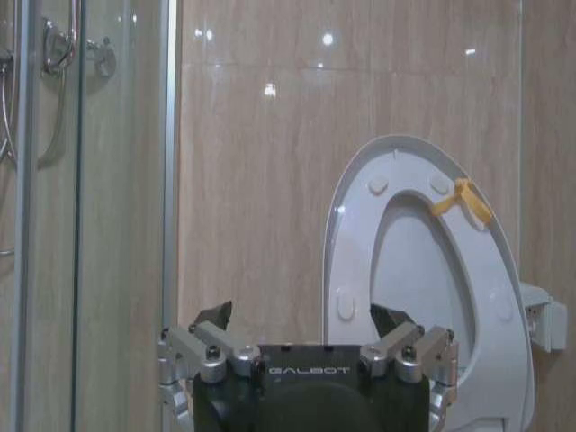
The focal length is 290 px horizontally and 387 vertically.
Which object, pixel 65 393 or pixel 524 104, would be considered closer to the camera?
pixel 65 393

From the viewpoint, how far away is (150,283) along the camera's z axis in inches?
30.91

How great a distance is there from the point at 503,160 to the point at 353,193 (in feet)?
2.033

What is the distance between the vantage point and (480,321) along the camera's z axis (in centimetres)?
52.9

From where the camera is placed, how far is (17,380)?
42.8 cm

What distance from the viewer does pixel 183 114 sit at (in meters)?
0.902

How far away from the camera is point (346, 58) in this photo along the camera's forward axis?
91.3cm

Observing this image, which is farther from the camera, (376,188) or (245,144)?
(245,144)

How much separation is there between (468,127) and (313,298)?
0.621 meters

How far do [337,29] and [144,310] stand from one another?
2.724 ft

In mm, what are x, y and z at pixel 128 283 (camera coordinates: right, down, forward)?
(-369, 103, 674)

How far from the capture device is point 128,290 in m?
0.676

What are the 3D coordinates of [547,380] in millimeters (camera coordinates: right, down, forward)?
(699, 319, 798)

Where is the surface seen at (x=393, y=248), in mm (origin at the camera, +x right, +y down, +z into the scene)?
(213, 40, 606)

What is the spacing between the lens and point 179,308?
87.2 centimetres

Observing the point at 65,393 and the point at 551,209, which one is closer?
the point at 65,393

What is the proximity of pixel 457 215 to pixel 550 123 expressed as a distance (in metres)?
0.496

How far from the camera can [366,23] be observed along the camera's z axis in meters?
0.921

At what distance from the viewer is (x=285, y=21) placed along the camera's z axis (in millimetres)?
921

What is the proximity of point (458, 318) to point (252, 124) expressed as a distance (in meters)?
0.659

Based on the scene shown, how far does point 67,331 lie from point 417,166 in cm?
68.2
